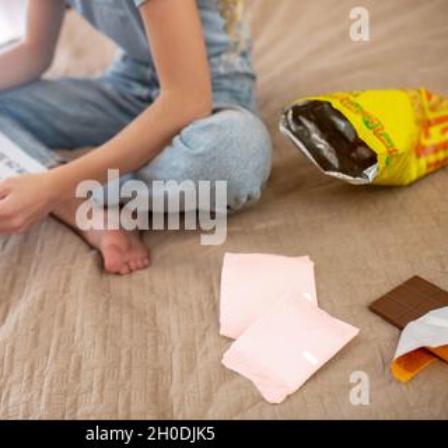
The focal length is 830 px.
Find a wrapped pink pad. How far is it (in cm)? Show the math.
Location: (287, 346)
Edges: (240, 373), (336, 319)
Size in the image = sqrt((336 - 240)**2 + (373 - 319)**2) = 110 px
True size ~ 14.4 cm
Distance = focal length * true size / size in the image = 830 * 14.4 / 110 = 108.7 cm
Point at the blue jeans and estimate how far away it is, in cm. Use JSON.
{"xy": [114, 112], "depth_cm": 151.6}
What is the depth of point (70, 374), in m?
1.100
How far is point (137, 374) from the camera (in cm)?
108.9
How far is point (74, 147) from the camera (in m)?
1.565
